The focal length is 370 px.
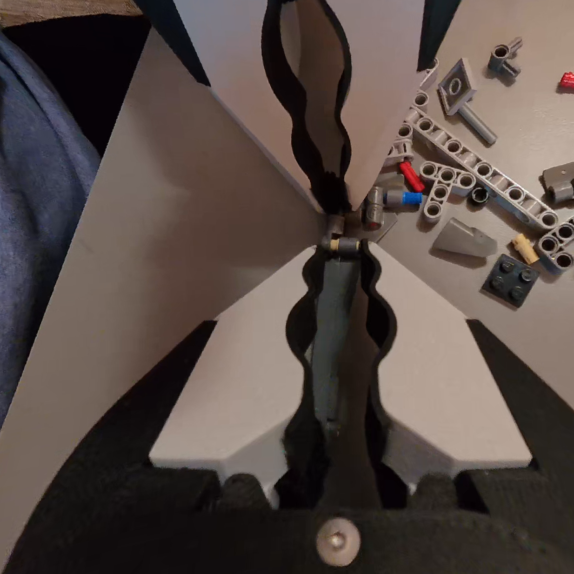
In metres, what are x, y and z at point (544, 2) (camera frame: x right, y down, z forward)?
(0.118, -0.130, 0.152)

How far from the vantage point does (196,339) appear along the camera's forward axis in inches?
3.60

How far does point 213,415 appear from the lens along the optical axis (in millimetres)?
73

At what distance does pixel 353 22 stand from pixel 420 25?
0.017 m

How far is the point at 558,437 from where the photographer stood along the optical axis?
0.197 ft

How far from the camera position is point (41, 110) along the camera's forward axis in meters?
0.284

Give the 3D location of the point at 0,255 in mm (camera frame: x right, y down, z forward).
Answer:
(-137, -16, 209)

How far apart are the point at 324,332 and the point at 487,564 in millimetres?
115

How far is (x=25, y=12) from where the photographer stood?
59.26 inches

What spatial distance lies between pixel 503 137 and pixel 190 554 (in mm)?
174

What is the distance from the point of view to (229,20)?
0.320 ft

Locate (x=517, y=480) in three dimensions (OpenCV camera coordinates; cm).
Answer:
(3.7, 3.1, 5.6)

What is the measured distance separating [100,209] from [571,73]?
0.227 metres

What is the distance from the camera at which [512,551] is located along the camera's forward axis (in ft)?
0.147

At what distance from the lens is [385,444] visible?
72mm

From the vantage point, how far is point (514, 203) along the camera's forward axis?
5.31 inches
